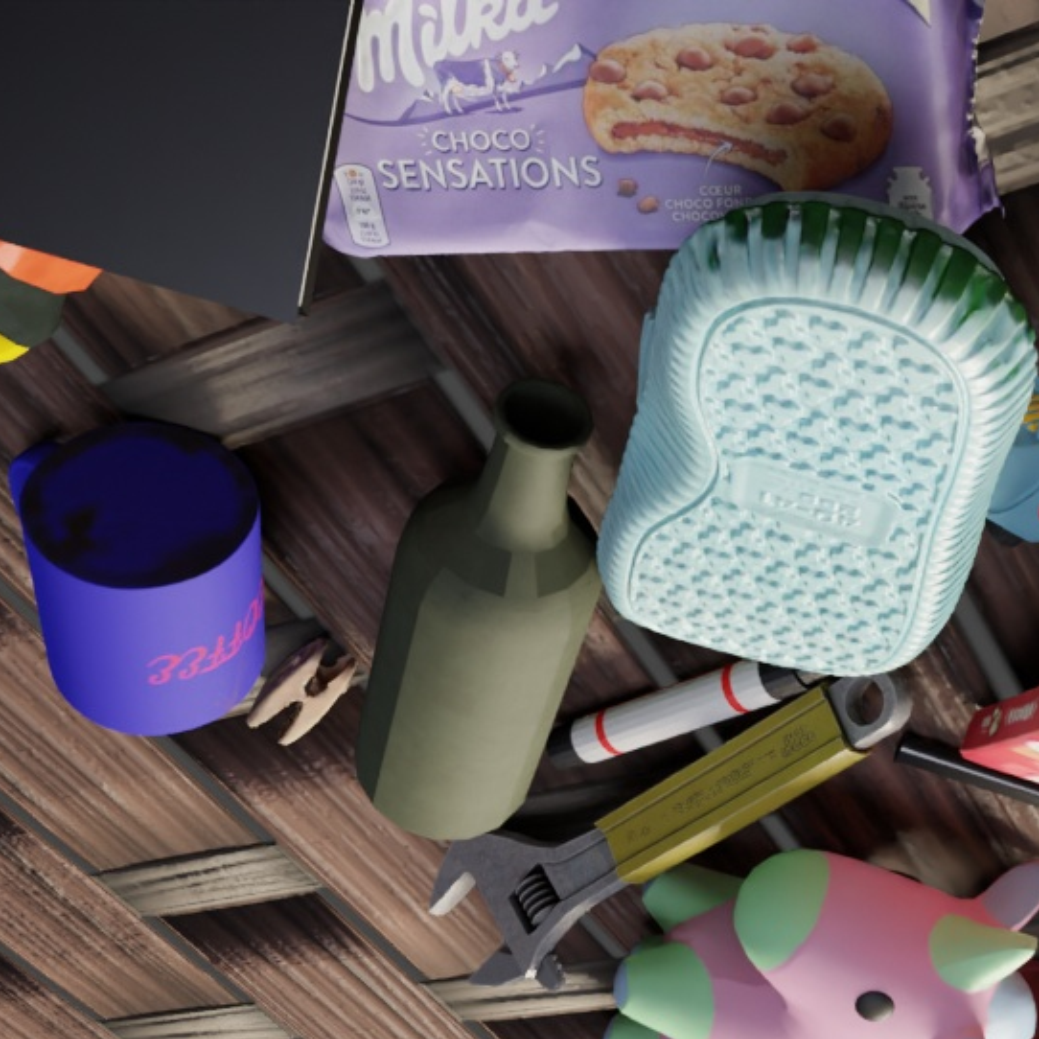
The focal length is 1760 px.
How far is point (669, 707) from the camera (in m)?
0.67
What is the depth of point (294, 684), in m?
0.71
